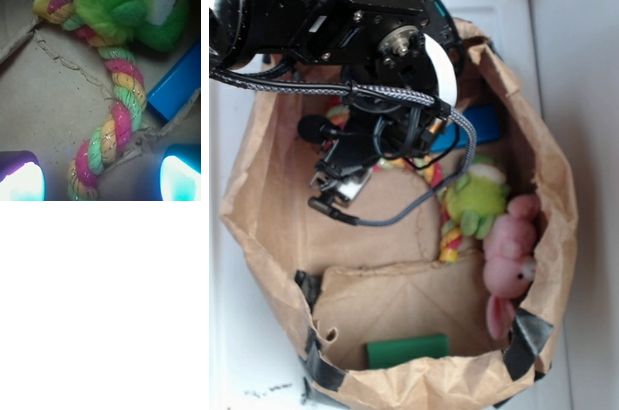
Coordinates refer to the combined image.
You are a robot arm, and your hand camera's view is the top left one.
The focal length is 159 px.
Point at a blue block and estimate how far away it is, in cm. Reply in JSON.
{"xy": [192, 79], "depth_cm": 8.7}
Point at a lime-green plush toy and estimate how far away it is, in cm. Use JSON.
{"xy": [125, 12], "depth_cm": 6.7}
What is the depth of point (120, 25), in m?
0.07
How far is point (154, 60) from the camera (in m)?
0.10
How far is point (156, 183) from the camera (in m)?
0.10
